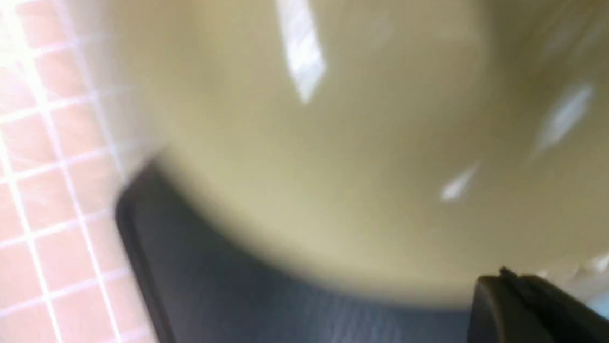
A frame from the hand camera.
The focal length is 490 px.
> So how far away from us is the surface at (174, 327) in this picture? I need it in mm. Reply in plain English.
388 millimeters, roughly.
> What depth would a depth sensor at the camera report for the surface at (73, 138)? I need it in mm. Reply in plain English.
Roughly 405 millimeters from the viewpoint.
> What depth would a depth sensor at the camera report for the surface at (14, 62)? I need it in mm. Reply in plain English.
It's about 410 millimeters away.
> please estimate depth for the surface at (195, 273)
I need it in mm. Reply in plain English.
Looks like 399 millimeters.
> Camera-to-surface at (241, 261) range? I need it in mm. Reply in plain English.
407 millimeters, roughly.
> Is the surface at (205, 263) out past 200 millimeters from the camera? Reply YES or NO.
YES
